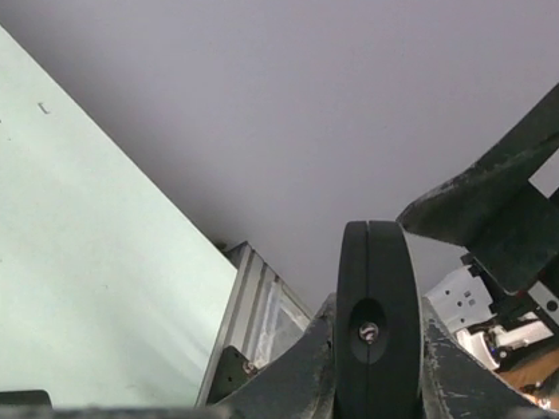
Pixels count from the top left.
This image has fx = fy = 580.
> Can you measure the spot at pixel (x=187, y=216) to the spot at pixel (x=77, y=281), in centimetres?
about 28.8 cm
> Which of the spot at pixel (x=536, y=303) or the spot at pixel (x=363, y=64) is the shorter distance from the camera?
the spot at pixel (x=536, y=303)
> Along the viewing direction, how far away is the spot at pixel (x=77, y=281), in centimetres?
about 60.3 cm
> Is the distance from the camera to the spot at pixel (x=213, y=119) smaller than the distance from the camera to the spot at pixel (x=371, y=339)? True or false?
false
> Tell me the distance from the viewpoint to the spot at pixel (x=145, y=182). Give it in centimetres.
about 78.5 cm
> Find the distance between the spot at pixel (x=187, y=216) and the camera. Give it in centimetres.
about 87.7 cm
